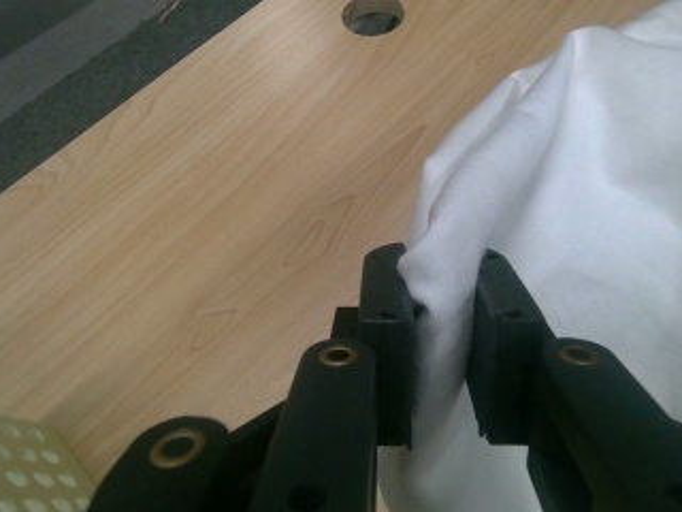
Prompt: What is the depth value of the point at (156, 385)?
(1) 1.043 meters (2) 0.260 meters (3) 0.521 meters
Response: 2

Prompt: Depth reading at the point at (20, 39)?
(1) 1.353 meters (2) 0.837 meters
Response: 1

Prompt: Which has more distance from the camera: the point at (305, 261) or the point at (399, 408)?
(1) the point at (305, 261) (2) the point at (399, 408)
Response: 1

Prompt: Please tell me the depth of the point at (154, 112) as seen from the camera.
(1) 0.612 meters (2) 0.348 meters
Response: 2

